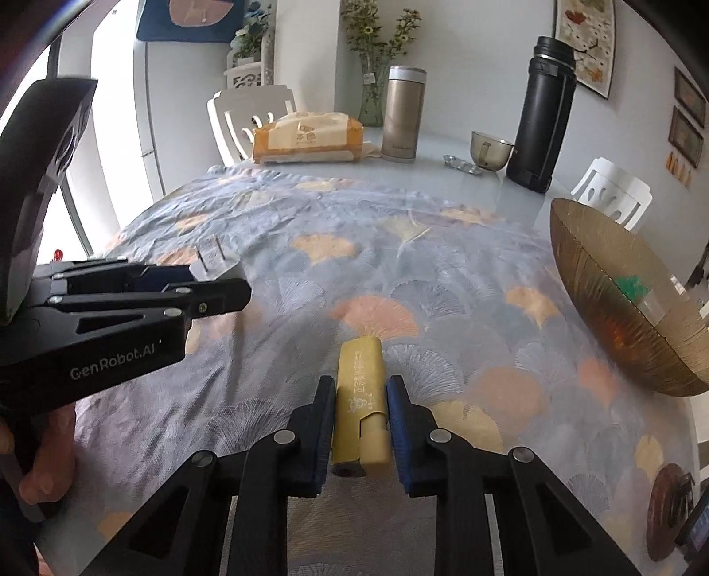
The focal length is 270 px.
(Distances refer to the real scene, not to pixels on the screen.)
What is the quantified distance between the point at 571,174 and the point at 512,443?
1.111 meters

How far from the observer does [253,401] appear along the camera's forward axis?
0.437 ft

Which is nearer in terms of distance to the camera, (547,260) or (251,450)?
(251,450)

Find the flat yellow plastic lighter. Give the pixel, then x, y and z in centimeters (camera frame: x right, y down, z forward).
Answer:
[360, 398], at (0.1, 3.5, 10.8)

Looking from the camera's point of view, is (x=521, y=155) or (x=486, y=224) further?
(x=521, y=155)

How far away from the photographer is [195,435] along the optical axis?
11.4 cm

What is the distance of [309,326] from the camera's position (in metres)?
0.171

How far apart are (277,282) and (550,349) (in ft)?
0.703

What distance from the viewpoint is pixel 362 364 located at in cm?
12.9

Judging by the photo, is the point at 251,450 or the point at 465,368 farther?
the point at 465,368

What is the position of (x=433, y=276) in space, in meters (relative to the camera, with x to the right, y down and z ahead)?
(0.062, -0.031, 0.215)

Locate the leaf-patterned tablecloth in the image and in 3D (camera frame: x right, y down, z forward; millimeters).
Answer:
(442, 274), at (70, -33, 218)

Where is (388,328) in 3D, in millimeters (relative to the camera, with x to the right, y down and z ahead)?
(20, 9, 175)

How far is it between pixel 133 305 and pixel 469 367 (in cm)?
17.5

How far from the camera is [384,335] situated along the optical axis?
0.171 m

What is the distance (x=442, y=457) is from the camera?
0.068m

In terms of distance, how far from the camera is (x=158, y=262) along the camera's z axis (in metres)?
0.209

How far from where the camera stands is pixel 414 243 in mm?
247

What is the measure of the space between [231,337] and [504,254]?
0.261 m
